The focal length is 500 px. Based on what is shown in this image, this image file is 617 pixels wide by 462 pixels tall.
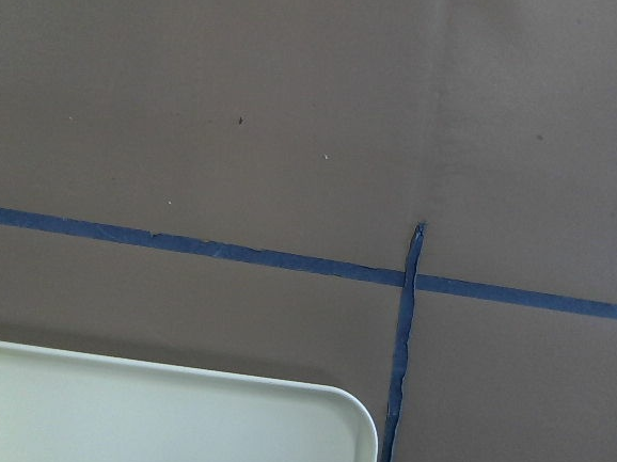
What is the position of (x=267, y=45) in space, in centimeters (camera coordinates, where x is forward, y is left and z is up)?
(33.1, 2.7, 12.4)

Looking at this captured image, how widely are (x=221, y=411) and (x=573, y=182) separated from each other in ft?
0.911

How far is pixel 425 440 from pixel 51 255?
260mm

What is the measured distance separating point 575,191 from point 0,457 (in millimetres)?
400

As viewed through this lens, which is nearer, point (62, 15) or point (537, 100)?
point (62, 15)

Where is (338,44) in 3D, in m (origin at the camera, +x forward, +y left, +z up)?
(0.336, -0.020, 0.126)

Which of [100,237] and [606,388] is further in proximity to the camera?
[606,388]

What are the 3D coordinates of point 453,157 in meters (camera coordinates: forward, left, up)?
(0.336, -0.097, 0.050)

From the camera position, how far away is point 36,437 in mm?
288

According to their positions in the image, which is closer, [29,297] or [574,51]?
[29,297]

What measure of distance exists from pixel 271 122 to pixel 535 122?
0.595 ft

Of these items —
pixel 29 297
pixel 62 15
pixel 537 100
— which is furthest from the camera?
pixel 537 100

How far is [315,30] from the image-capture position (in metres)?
0.335

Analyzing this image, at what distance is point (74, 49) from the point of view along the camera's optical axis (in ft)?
1.041

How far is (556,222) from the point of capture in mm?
338

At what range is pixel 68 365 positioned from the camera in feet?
0.965

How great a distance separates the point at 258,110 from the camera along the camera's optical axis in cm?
32.6

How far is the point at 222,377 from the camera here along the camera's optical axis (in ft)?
0.978

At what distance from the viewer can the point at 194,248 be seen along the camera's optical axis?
1.024ft

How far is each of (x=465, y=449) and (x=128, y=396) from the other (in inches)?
8.37

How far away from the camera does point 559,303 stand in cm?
33.3

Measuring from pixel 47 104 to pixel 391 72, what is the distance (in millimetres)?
225

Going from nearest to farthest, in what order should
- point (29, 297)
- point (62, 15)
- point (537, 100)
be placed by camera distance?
1. point (29, 297)
2. point (62, 15)
3. point (537, 100)
